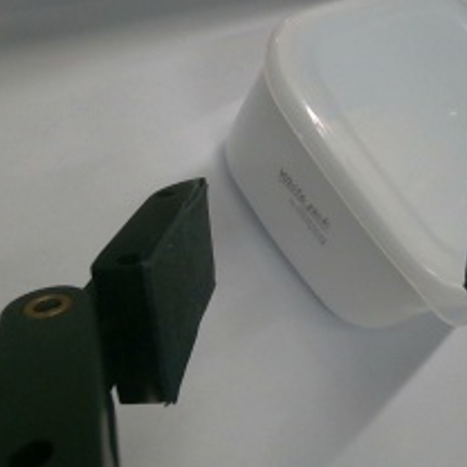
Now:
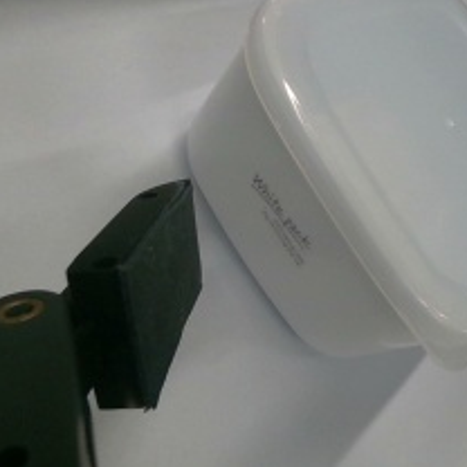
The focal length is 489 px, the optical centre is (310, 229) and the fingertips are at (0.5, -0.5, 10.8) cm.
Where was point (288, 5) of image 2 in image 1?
[301, 25]
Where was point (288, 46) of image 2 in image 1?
[301, 63]
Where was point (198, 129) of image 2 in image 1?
[234, 134]
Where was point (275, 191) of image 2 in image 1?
[298, 183]
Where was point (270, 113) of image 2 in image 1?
[289, 120]
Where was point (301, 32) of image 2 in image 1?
[313, 50]
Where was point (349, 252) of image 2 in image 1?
[362, 229]
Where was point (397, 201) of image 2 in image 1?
[403, 185]
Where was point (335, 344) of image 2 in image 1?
[361, 314]
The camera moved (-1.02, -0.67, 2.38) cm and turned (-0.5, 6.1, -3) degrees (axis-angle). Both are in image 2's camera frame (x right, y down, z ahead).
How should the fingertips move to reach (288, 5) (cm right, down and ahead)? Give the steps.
Match in image 1: (301, 25)
Lens distortion: small
Without the rotation = (301, 25) rotated by (0.5, -6.1, 3) degrees = (259, 17)
Parallax in x = 259 − 288 = -29 px
Pixels from centre = 259 − 310 = -51 px
Depth = (focal length × move right − pixels from centre × move ahead) ÷ parallax = (489 × (-1.02) − (-51) × 2.38) ÷ (-29) = (-498.78 − (-121.38)) ÷ (-29) = -377.4 ÷ (-29) = 13.0 cm
Right of the camera = (x − centre x) × depth ÷ focal length = (288 − 310) × 13.0 ÷ 489 = -0.6 cm
Down from the camera = (y − centre y) × depth ÷ focal length = (5 − 229) × 13.0 ÷ 489 = -6.0 cm
From the fingertips = (right, down, depth) − fingertips = (-0.6, -6.0, 13.0) − (0.5, -0.5, 10.8) = (-1.1, -5.5, 2.2) cm
Between the fingers? no
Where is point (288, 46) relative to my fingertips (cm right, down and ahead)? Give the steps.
Match in image 1: (301, 63)
Lens distortion: small
Without the rotation = (301, 63) rotated by (0.5, -6.1, 3) degrees = (257, 55)
Parallax in x = 257 − 288 = -31 px
Pixels from centre = 257 − 310 = -53 px
Depth = (focal length × move right − pixels from centre × move ahead) ÷ parallax = (489 × (-1.02) − (-53) × 2.38) ÷ (-31) = (-498.78 − (-126.14)) ÷ (-31) = -372.64 ÷ (-31) = 12.0 cm
Right of the camera = (x − centre x) × depth ÷ focal length = (288 − 310) × 12.0 ÷ 489 = -0.5 cm
Down from the camera = (y − centre y) × depth ÷ focal length = (46 − 229) × 12.0 ÷ 489 = -4.5 cm
From the fingertips = (right, down, depth) − fingertips = (-0.5, -4.5, 12.0) − (0.5, -0.5, 10.8) = (-1.0, -4.0, 1.2) cm
Between the fingers? no
